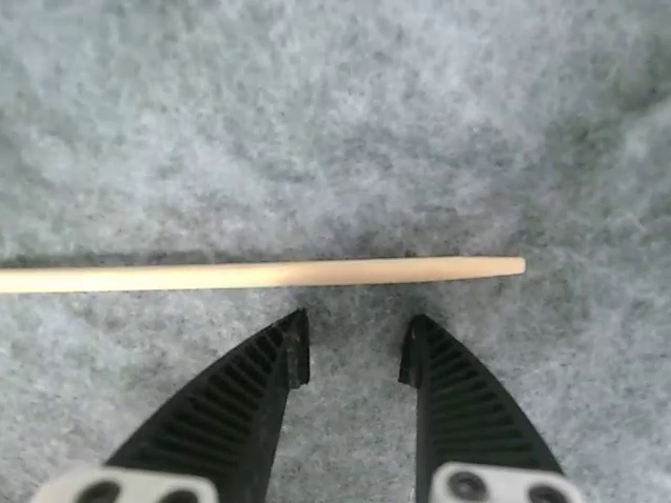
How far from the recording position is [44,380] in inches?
4.97

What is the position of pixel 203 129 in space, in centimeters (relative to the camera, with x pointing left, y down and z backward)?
(2.8, -2.6, -10.2)

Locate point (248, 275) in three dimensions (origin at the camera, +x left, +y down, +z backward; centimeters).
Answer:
(2.0, 0.5, -11.0)

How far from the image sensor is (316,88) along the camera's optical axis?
0.099m

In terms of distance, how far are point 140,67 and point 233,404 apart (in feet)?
0.228

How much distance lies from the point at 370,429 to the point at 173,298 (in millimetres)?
64

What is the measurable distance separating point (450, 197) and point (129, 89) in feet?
0.238

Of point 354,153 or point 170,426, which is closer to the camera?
point 170,426

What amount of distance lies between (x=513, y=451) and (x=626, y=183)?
66mm

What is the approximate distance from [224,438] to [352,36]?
0.263 feet

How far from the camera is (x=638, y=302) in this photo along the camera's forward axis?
0.389 feet

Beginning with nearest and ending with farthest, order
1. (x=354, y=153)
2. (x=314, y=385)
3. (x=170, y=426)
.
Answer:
1. (x=170, y=426)
2. (x=354, y=153)
3. (x=314, y=385)

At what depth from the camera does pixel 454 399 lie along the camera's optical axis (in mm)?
93

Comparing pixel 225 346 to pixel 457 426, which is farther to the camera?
pixel 225 346

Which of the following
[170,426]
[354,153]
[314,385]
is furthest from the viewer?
[314,385]

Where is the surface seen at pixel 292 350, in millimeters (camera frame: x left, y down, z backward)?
(10, 22, -106)

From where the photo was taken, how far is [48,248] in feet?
0.368

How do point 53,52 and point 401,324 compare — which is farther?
point 401,324

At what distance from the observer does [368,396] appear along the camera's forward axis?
0.128 meters

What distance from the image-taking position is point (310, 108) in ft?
0.331

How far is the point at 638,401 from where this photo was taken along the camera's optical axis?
0.130 m

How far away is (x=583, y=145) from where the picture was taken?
10.5 cm

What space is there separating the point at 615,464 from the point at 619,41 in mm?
114
